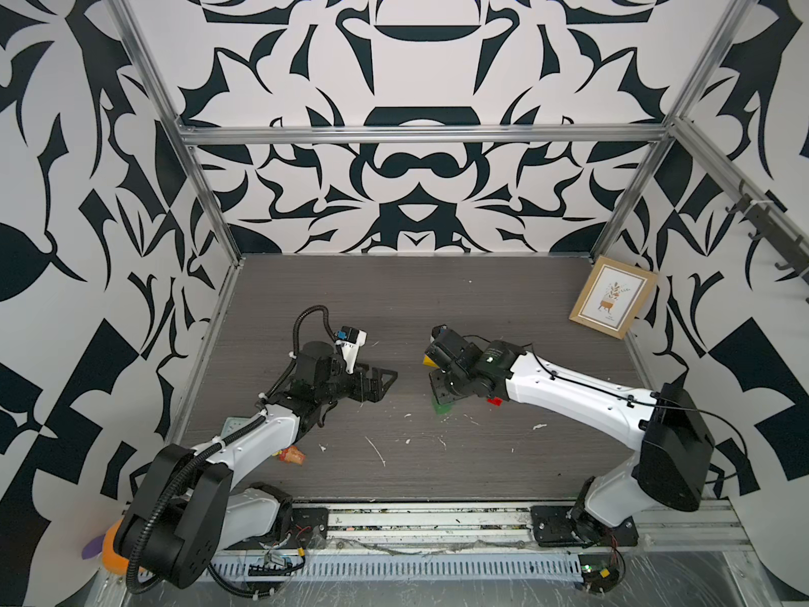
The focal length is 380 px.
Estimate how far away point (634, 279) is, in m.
0.982
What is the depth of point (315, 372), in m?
0.675
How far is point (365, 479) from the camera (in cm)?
81.8
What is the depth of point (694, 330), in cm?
87.3
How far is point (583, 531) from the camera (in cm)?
67.0
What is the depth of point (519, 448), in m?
0.860
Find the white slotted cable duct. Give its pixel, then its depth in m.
(555, 565), 0.722 m
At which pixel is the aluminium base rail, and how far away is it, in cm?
(352, 527), 76.8 cm
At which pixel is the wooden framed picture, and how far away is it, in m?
(613, 297), 1.014 m
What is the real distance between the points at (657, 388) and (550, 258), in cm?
47.5
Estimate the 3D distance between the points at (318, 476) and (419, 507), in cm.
22.3
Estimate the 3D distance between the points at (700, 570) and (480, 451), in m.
0.439
